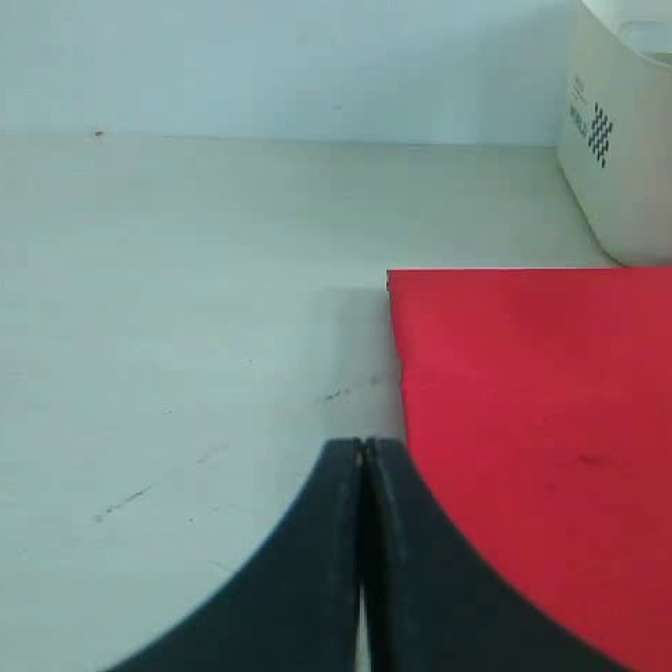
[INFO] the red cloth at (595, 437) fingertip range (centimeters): 25.7
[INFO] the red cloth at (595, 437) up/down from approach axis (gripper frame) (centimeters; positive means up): -11.2
